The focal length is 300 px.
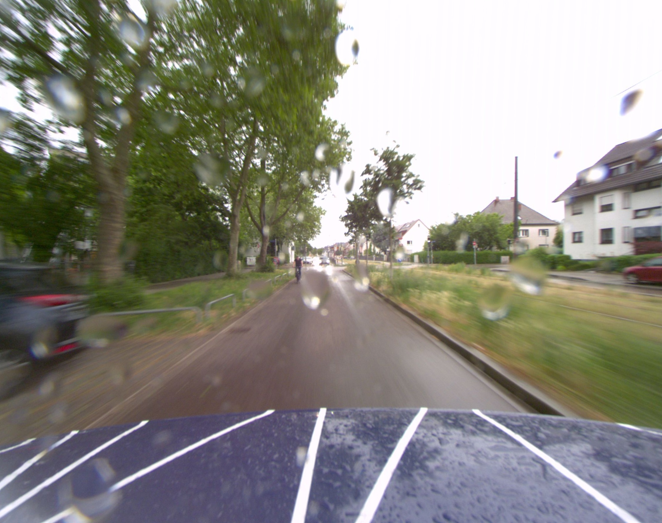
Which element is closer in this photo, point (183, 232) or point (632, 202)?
point (183, 232)

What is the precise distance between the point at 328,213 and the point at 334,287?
127ft

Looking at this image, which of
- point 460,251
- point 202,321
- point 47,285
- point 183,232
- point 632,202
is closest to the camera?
point 47,285

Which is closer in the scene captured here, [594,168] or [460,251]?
[594,168]

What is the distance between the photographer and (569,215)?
30699mm

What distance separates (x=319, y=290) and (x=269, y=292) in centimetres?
263

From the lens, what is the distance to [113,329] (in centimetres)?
620

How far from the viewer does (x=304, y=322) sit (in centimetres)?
773

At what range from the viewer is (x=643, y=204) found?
23.6 metres

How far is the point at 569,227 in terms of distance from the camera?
101 ft

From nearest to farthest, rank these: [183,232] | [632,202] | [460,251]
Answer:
[183,232] → [632,202] → [460,251]

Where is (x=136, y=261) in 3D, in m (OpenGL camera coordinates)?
(-9.80, 0.02, -14.73)

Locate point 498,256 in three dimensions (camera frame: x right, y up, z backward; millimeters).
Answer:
(24044, 713, -43690)

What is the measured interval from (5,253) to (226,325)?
792 inches

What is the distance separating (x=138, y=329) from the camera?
21.9 ft

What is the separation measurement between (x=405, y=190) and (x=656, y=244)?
19838 mm

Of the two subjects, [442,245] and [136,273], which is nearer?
[136,273]

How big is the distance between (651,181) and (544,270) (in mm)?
9272

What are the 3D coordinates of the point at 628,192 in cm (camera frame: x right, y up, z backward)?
(2374, 552, -2447)

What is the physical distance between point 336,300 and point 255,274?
14392mm

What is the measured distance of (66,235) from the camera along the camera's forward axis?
10519 millimetres

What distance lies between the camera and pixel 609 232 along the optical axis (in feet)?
84.4

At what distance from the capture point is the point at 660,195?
2241cm
